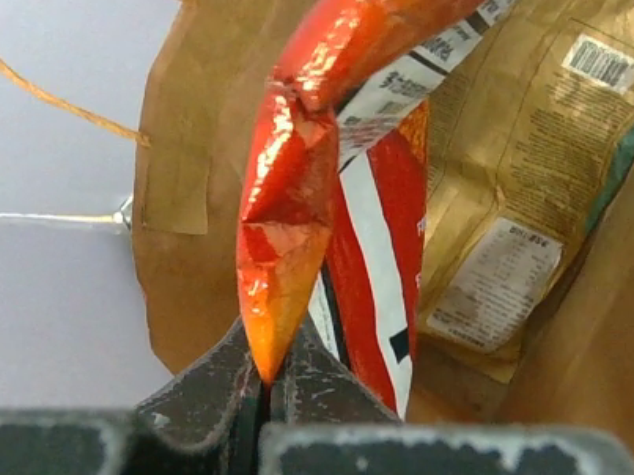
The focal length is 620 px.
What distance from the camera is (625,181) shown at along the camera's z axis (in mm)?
414

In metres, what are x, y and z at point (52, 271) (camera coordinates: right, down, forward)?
(-0.251, 0.032, 0.580)

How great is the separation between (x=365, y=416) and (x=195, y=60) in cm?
25.9

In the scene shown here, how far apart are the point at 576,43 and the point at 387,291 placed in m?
0.28

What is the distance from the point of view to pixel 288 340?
0.10 m

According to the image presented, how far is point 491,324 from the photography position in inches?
16.65

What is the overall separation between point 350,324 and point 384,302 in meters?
0.02

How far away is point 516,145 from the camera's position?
40.1cm

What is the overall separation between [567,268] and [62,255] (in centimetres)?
45.8

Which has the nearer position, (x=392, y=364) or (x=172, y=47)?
(x=392, y=364)

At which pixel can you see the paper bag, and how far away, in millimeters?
(199, 167), 327 millimeters

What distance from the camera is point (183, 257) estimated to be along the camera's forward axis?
12.54 inches

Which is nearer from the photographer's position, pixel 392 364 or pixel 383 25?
pixel 383 25

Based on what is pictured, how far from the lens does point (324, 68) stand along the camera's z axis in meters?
0.09

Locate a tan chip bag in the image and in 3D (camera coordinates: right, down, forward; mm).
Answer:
[529, 151], at (138, -56, 403)

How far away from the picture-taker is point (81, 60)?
1.555ft

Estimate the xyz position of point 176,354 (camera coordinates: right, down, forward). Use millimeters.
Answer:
(-64, 53, 280)

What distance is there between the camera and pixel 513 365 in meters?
0.45

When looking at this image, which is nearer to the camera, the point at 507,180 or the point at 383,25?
the point at 383,25
